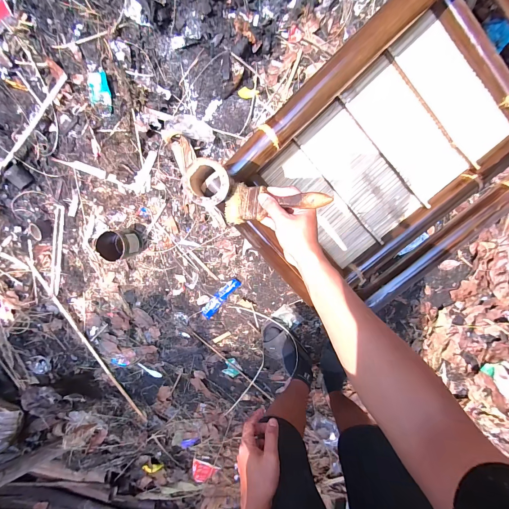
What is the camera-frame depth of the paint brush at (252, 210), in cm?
45.2
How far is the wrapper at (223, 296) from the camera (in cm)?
100.3
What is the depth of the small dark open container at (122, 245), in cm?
93.0
